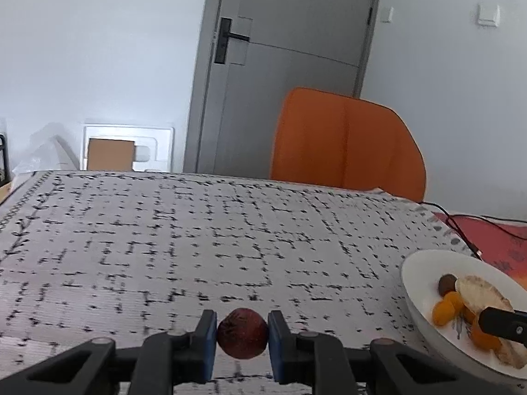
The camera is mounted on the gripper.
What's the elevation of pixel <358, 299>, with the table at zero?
Relative to the table, the height of pixel <358, 299> is 0.0 cm.

